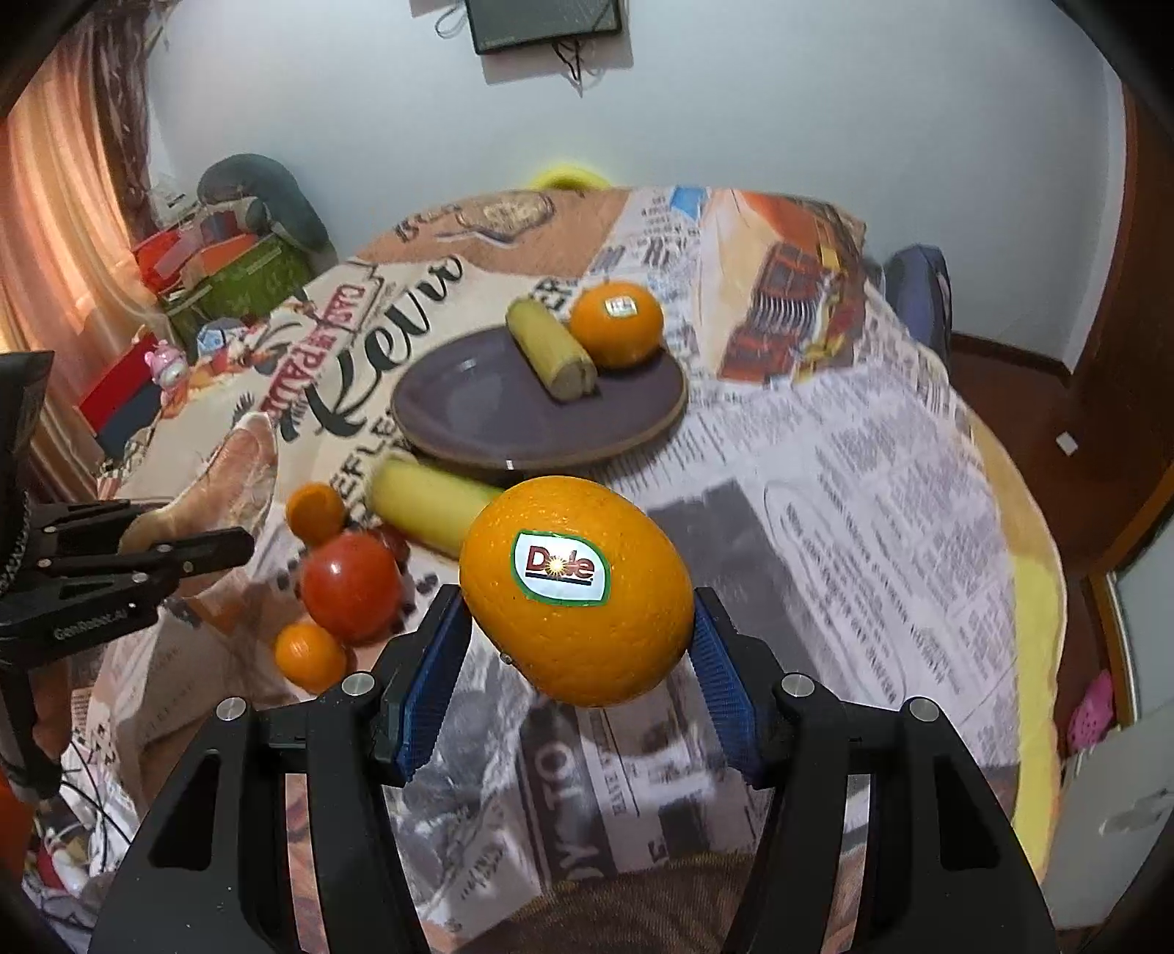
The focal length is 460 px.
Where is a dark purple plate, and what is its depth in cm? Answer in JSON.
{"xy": [478, 412], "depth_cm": 29.0}
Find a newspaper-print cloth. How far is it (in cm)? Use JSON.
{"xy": [844, 478], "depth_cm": 22.0}
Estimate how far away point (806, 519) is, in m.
0.209
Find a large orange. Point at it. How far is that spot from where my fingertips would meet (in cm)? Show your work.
Where the fingertips would meet: at (577, 611), depth ≈ 12.9 cm
Large orange: at (577, 588), depth ≈ 8.3 cm
Forward = object depth − fingertip depth = 8.3 − 12.9 = -4.6 cm
Right of the fingertips ≈ 0.0 cm
Down from the fingertips ≈ -1.8 cm
Distance = √(forward² + right² + down²) = √((-4.6)² + 0.0² + (-1.8)²) = 4.9 cm
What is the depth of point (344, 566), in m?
0.176
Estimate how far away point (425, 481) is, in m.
0.216
